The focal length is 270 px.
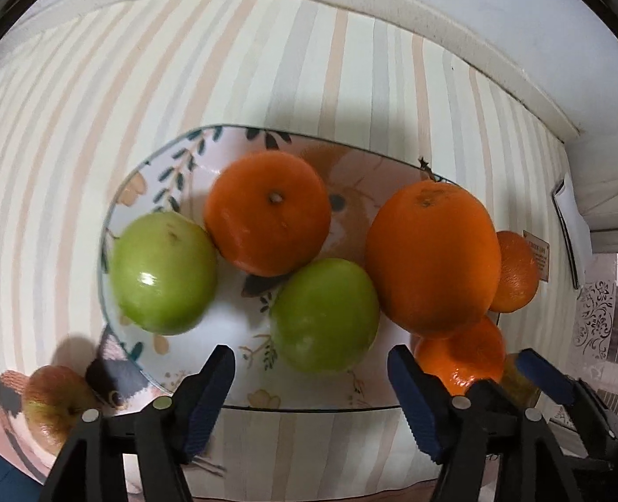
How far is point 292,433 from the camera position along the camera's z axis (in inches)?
6.34

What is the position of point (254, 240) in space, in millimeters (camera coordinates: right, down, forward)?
(-24, -5, 115)

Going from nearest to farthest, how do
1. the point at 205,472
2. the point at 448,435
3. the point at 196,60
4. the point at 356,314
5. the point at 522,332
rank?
the point at 448,435
the point at 356,314
the point at 205,472
the point at 196,60
the point at 522,332

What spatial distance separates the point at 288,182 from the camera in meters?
0.117

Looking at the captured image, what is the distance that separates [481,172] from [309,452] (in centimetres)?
29.1

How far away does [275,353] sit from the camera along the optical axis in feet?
0.511

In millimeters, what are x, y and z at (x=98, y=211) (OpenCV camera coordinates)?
(-145, -31, 144)

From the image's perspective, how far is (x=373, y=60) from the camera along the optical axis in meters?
0.200

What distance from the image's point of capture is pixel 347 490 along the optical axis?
165mm

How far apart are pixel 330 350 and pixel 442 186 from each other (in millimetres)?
99

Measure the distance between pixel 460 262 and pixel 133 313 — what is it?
0.480 ft

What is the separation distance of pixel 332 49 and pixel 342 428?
316 millimetres

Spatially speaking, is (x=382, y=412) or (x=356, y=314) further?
(x=382, y=412)

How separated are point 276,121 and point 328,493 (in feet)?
0.995

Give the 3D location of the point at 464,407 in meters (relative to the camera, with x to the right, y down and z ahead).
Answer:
(0.050, 0.049, 0.065)

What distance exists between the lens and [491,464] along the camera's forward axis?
0.678 feet

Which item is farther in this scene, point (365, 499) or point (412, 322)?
point (365, 499)

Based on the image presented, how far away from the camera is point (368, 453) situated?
0.172 metres

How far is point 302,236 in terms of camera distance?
121mm

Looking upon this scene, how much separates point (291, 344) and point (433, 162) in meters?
0.185

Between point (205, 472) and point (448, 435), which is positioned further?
point (205, 472)

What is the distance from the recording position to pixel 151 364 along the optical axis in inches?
4.83

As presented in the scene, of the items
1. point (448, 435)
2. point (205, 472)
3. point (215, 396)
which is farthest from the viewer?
point (205, 472)
